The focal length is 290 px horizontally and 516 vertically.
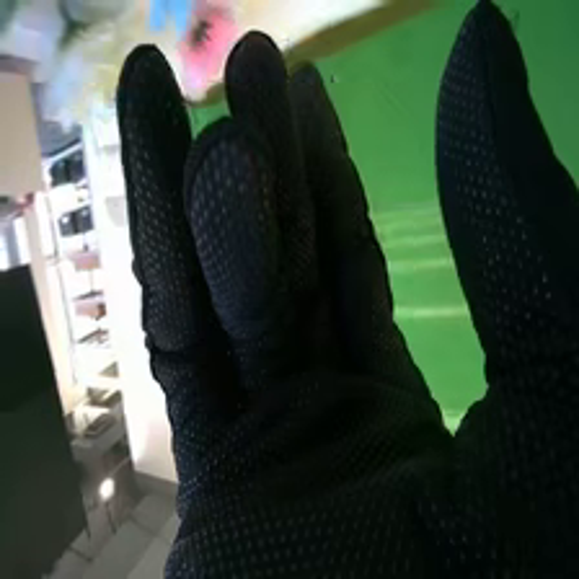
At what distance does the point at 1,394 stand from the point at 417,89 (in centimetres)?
86.9

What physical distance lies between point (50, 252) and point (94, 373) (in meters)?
1.277

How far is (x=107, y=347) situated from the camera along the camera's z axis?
15.056ft

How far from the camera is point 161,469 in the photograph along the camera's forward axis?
3.476m

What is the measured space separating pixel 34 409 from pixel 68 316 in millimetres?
5169

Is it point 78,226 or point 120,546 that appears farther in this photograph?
point 78,226

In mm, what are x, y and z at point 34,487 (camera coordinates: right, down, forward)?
(-526, 230, 592)

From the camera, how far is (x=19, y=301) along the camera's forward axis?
59.2cm

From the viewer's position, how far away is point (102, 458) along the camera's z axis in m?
4.191

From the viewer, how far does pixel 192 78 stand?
0.696 ft

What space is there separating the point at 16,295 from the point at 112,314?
326.8 centimetres

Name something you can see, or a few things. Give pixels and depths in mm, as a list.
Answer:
- pink flower (208,45): 208 mm

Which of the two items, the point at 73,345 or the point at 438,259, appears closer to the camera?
the point at 438,259

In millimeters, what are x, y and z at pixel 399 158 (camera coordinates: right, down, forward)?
(220, -148, 600)

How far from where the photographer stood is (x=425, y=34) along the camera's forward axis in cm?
54.3

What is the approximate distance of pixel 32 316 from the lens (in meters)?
0.610

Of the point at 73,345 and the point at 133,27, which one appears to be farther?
the point at 73,345

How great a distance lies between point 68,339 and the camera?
4.781m
